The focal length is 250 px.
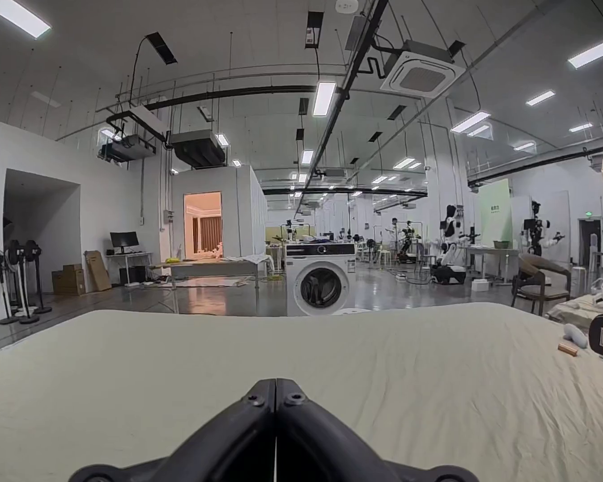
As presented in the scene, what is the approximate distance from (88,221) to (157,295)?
236.3cm

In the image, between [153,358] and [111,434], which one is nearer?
[111,434]

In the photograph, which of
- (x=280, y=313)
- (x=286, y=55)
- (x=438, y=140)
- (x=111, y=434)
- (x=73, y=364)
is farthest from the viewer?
(x=438, y=140)

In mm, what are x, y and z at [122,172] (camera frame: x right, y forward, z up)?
(-4519, 5337, 1928)

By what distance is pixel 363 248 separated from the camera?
8055 millimetres

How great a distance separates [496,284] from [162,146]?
8633mm

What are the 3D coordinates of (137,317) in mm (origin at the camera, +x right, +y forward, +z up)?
(-679, 867, -307)

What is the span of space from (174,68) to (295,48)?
286.9 centimetres

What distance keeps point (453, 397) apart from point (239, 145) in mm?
9417

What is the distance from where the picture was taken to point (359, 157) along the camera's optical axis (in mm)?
9064

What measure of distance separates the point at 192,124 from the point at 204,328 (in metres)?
8.636

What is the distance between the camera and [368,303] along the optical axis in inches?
133.88

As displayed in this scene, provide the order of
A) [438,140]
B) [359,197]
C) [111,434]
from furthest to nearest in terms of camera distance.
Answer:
[359,197], [438,140], [111,434]

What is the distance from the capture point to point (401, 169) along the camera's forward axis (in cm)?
828.8

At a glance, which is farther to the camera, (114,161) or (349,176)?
(349,176)

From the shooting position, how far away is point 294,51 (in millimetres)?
4849

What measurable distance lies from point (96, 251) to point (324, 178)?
23.257 ft

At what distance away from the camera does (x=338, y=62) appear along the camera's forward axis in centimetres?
522.3

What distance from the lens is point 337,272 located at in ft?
6.846

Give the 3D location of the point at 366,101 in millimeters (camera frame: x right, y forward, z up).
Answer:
(2079, 7110, 4363)

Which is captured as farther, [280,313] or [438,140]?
[438,140]

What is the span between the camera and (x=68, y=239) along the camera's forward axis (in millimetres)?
3768

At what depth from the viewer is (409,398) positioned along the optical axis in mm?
388
